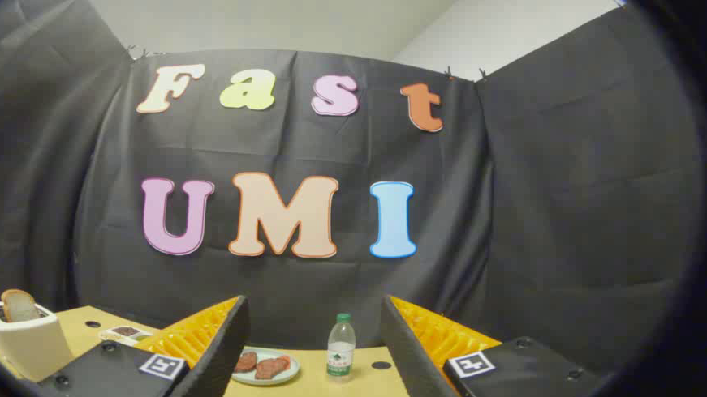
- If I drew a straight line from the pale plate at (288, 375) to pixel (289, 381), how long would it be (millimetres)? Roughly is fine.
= 20
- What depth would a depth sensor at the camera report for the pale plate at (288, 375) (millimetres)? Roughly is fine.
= 487
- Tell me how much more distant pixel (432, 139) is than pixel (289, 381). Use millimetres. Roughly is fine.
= 594
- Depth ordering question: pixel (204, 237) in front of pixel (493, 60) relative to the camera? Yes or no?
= Yes
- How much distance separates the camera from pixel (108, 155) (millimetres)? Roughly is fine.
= 719
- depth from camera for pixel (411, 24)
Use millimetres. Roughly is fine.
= 1904
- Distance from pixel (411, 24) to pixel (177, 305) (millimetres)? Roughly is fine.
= 2819
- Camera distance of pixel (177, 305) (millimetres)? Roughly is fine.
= 709
